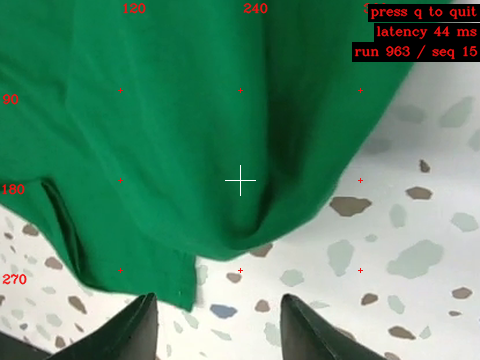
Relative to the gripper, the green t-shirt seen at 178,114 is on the left.
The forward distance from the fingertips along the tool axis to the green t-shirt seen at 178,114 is 0.062 meters.
